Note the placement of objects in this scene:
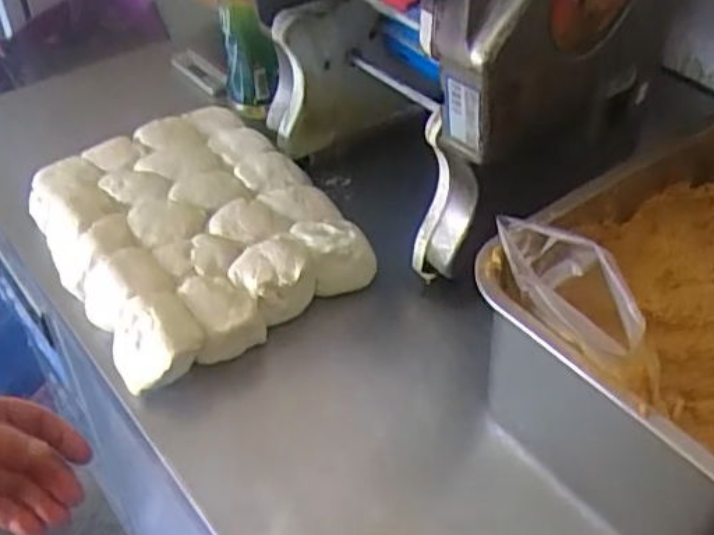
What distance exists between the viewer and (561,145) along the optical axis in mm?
693

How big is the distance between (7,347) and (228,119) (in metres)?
0.614

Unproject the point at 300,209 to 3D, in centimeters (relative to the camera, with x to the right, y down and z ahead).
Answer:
(-5.1, -5.3, 72.9)

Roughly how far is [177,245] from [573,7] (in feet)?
1.215

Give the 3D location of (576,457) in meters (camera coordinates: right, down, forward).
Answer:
(0.171, 0.149, 0.626)

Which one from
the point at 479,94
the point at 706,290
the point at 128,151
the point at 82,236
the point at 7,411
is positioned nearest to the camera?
the point at 7,411

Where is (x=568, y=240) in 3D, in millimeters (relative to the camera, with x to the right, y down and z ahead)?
(127, -16, 485)

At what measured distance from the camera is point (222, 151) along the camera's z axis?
2.564ft

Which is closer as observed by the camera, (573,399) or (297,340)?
(573,399)

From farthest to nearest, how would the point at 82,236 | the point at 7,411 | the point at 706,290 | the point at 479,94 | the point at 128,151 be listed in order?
1. the point at 128,151
2. the point at 82,236
3. the point at 706,290
4. the point at 479,94
5. the point at 7,411

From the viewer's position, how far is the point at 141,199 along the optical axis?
2.370 feet

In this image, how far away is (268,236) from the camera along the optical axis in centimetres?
70.5

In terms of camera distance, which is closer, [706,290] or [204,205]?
[706,290]

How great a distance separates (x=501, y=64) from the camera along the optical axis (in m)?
0.538

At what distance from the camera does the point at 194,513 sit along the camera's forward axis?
2.012 ft

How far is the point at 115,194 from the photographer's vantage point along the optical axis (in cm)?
73.8

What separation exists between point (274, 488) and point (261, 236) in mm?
217

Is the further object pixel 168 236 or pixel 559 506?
pixel 168 236

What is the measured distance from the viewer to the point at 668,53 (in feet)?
3.147

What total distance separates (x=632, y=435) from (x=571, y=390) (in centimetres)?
5.9

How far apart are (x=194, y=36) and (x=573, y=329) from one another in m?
0.796

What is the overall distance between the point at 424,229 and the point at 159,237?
9.15 inches

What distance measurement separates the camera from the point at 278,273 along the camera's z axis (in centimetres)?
67.1
